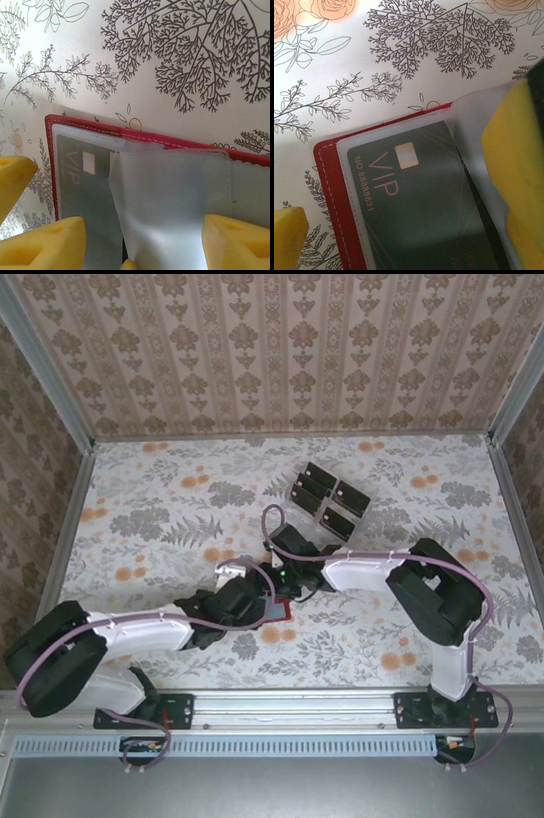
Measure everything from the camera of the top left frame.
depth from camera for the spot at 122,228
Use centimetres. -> 11.7 cm.
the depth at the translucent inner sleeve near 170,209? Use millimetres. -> 99 mm.
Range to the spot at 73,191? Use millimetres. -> 139 mm.
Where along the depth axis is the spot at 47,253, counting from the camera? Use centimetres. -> 6.5 cm.
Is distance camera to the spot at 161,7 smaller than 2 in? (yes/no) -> No.
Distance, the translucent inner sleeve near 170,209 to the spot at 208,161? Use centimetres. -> 2.6 cm.
